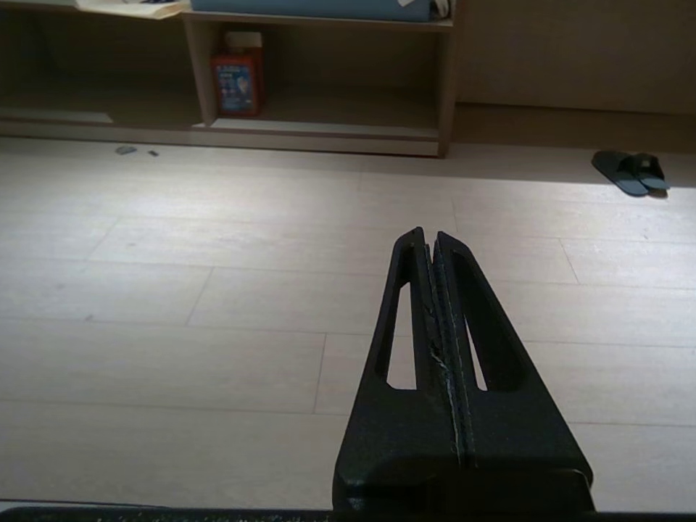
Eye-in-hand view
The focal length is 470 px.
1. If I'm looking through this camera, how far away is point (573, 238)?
124.0 centimetres
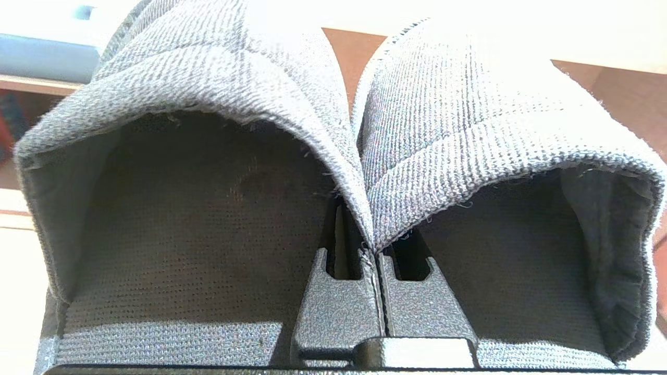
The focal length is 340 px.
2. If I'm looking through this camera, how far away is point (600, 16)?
56.4 centimetres
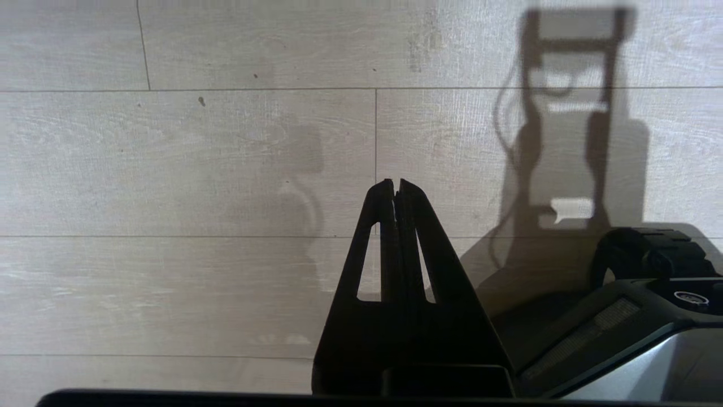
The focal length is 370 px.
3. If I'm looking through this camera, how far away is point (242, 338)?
55.2 centimetres
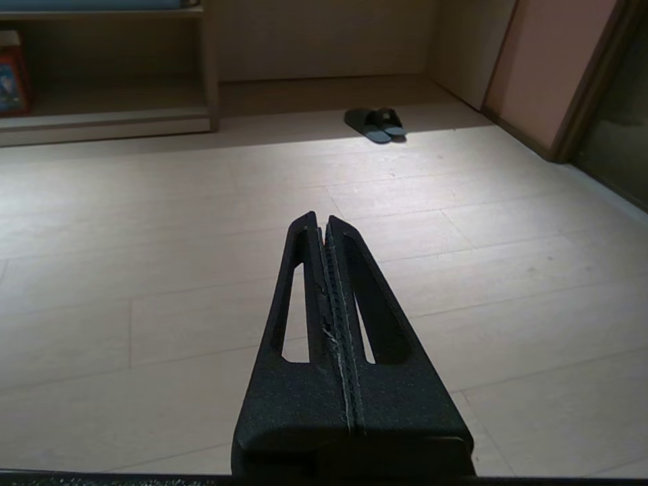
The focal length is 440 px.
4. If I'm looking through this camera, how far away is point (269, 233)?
119.7 centimetres
